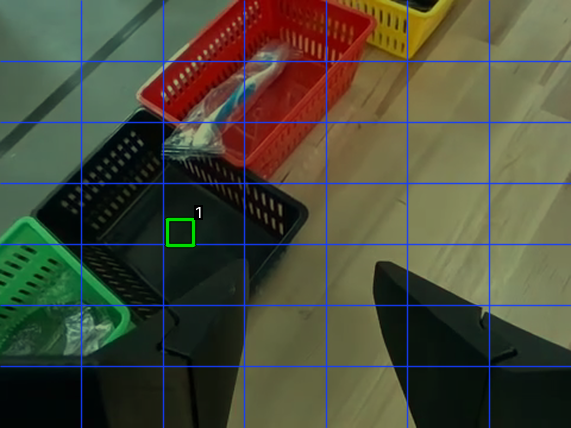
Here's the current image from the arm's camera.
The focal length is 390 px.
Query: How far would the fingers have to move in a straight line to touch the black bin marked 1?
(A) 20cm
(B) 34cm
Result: (A) 20cm
